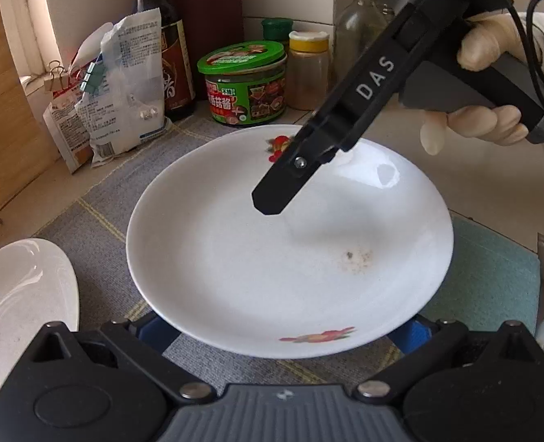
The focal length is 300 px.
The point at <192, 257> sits 6.2 inches from the camera.
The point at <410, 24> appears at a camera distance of 3.9 inches.
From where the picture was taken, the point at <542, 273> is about 7.3 inches away.
